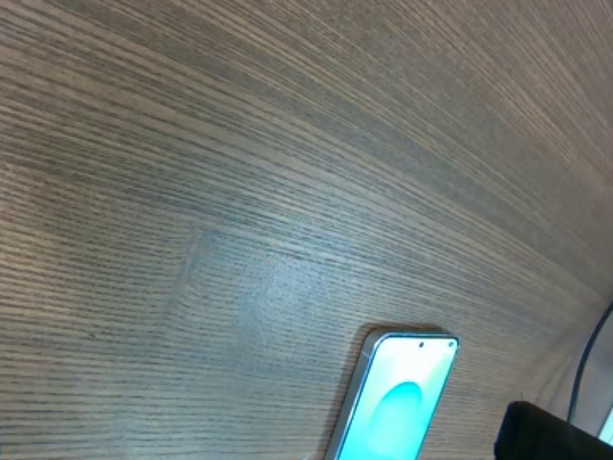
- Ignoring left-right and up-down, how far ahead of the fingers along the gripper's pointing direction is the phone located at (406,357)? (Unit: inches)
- 5 inches
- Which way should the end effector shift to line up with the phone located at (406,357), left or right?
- right
